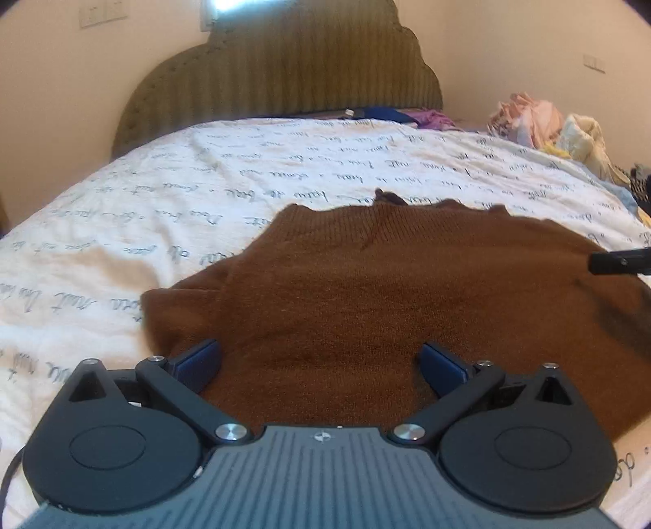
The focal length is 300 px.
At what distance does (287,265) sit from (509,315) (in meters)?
0.154

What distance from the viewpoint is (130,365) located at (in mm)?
140

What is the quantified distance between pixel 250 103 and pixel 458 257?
3.394ft

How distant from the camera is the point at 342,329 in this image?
0.536 feet

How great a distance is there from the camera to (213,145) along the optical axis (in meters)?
0.459

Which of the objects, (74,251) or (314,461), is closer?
(314,461)

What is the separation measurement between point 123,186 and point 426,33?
6.612 feet

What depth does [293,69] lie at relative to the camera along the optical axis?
99.9cm

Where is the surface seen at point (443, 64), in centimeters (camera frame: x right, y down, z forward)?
(86.0, -148.1, 160.6)

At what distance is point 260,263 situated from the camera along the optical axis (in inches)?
7.93

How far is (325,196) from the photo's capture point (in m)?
0.325

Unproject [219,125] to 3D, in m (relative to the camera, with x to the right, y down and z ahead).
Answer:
(-0.224, -0.339, 0.591)

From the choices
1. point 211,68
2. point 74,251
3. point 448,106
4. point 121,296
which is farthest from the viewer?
point 448,106

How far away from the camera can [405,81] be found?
142.4 cm

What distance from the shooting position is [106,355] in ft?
0.466

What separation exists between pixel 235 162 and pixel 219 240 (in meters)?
0.209

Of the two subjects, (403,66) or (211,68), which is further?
(403,66)
